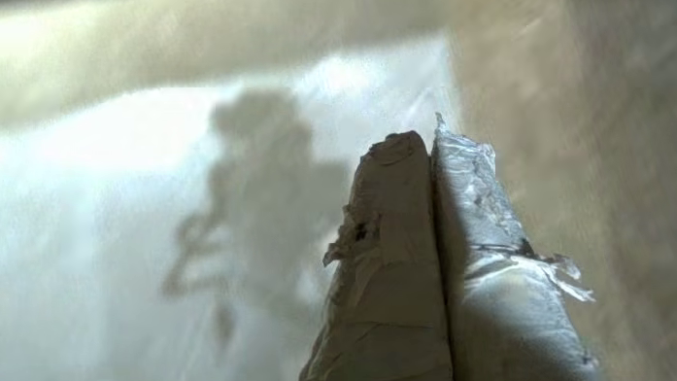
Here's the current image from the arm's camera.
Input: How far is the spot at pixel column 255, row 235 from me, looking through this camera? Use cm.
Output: 61.5
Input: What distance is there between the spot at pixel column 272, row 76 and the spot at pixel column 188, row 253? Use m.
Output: 0.187
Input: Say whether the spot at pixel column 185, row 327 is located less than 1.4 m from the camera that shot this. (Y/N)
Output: Y
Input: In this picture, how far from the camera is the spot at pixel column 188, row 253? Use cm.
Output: 59.9
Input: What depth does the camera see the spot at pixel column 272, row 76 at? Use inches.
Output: 23.8
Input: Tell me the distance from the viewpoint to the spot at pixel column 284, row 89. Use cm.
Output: 61.0
